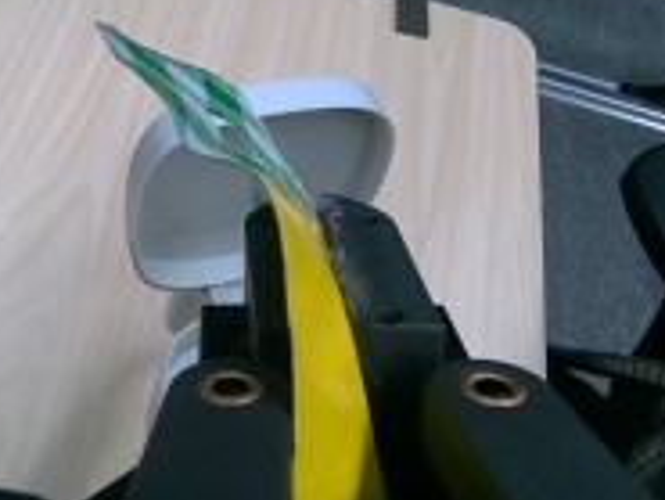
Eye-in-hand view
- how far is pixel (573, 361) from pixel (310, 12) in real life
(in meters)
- 0.25 meters
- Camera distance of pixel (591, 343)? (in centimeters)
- 125 centimeters
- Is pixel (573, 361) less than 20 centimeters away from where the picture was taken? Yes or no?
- No
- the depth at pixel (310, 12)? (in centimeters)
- 48 centimeters
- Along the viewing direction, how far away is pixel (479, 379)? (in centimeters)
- 8 centimeters
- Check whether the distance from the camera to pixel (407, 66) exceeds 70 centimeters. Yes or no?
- No
